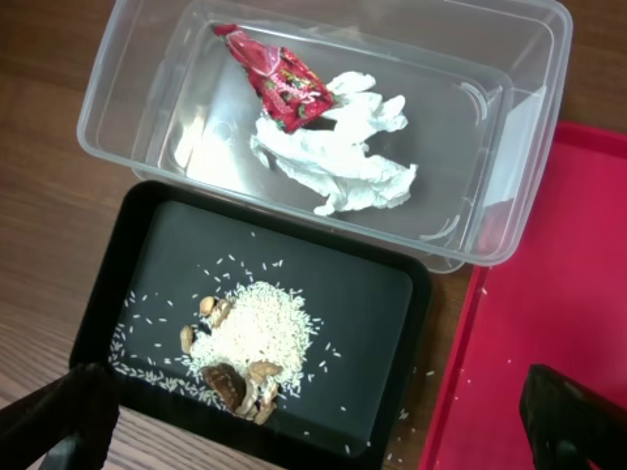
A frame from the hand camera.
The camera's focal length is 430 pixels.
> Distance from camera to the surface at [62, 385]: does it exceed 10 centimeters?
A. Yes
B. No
B
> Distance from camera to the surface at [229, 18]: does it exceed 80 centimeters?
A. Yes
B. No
B
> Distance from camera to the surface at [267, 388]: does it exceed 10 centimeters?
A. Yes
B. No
A
